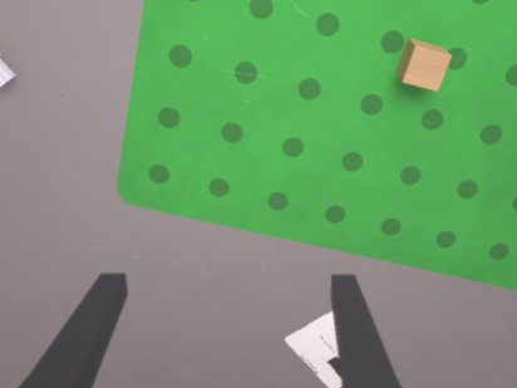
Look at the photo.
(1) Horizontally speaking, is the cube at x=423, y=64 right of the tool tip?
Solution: Yes.
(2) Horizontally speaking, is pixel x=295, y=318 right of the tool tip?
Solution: Yes.
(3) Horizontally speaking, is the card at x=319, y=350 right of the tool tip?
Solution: Yes.
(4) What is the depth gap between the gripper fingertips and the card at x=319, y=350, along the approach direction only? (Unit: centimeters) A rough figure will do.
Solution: Still 27 cm.
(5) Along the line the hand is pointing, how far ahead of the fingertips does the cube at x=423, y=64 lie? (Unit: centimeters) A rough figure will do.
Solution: Estimated 25 cm.
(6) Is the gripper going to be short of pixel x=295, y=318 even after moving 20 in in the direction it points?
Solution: No.
